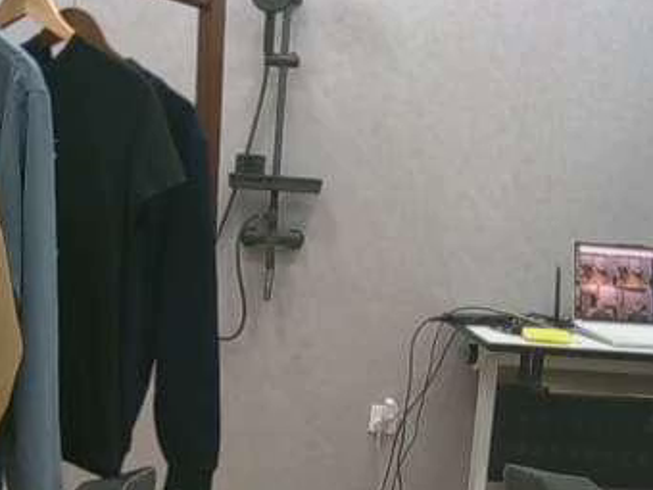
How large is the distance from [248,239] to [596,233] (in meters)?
1.065

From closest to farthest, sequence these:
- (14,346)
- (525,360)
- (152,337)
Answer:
(14,346), (152,337), (525,360)

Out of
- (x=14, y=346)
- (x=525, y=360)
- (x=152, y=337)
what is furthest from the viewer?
(x=525, y=360)

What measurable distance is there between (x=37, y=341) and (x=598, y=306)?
1.678 metres

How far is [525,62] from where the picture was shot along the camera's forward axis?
234.0cm

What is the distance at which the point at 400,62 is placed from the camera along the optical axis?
2.321m

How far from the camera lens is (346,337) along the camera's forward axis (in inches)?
92.17

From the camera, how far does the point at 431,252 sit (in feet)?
7.695

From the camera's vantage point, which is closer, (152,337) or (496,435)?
(152,337)

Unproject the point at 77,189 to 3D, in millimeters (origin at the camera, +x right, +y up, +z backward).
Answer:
(-356, 79, -1077)

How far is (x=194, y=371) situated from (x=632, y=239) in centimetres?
172.2

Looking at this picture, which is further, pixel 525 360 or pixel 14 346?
pixel 525 360

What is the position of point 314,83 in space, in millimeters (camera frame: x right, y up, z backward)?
(-40, 478, -2311)

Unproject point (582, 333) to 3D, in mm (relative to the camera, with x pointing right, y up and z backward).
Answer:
(691, -242, -2061)

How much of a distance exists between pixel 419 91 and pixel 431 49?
0.128 metres

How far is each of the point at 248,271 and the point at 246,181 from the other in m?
0.296

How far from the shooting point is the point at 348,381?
92.37 inches

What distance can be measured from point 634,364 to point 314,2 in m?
1.361

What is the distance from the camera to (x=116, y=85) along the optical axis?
106.9 cm

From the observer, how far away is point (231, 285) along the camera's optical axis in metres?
2.313

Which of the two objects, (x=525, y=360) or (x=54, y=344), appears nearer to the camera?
(x=54, y=344)

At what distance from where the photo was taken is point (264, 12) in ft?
7.537

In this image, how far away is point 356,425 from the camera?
2.353 metres
